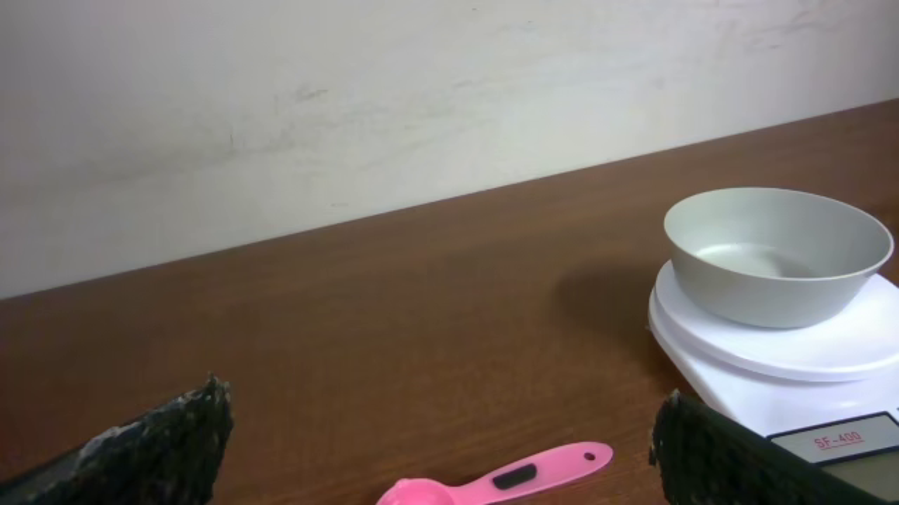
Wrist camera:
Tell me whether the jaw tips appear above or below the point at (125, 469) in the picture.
The jaw tips appear above the point at (125, 469) in the picture.
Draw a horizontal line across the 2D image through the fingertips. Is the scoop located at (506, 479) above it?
No.
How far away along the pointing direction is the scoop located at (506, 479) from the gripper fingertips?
The gripper's remaining advance to be level with the scoop located at (506, 479) is 10.8 centimetres.
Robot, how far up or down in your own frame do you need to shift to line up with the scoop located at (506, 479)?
The up/down offset of the scoop located at (506, 479) from the tool axis, in the tool frame, is 16.1 centimetres down.
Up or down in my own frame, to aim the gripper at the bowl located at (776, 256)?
For pointing at the bowl located at (776, 256), the required vertical shift in the gripper frame is down.
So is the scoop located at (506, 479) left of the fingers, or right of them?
In this image, the scoop located at (506, 479) sits on the gripper's right.
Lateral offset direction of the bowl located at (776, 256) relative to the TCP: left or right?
Horizontally, the bowl located at (776, 256) is offset from the gripper to the right.
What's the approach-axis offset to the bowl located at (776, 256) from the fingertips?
Only counting the approach direction, the bowl located at (776, 256) is forward of the fingertip plane by 22.6 centimetres.
